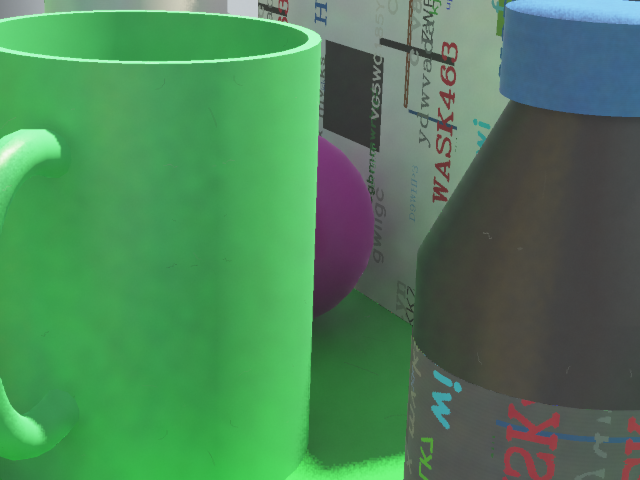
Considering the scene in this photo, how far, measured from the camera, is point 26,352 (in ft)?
0.94

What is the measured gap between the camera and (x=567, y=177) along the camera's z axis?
0.18 metres

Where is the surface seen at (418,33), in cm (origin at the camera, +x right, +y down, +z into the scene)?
(3.1, -6.5, 38.9)

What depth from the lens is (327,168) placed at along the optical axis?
15.11 inches

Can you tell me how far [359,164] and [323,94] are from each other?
3.4cm

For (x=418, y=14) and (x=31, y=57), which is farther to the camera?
(x=418, y=14)

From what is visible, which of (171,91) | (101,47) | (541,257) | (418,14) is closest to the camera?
(541,257)

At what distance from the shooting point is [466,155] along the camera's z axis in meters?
0.37

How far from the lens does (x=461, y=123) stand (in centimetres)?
37.4

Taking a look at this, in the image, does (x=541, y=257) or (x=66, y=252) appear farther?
(x=66, y=252)

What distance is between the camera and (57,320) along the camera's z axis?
28.0 cm

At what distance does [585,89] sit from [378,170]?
0.25 metres

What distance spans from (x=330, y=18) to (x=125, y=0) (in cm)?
7.4

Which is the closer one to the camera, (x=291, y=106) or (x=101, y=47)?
(x=291, y=106)

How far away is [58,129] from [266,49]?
0.08 m

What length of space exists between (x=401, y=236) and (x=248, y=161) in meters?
0.15

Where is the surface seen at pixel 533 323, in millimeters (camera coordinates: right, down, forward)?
(30, 12, 174)

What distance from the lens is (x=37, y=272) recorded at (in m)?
0.28

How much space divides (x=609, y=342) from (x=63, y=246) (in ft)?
0.46

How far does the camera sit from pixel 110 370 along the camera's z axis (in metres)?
0.28

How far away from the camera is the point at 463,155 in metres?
0.38

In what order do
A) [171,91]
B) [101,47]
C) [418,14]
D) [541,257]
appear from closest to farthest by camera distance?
1. [541,257]
2. [171,91]
3. [101,47]
4. [418,14]

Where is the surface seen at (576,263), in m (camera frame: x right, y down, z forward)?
(0.036, 0.003, 0.174)
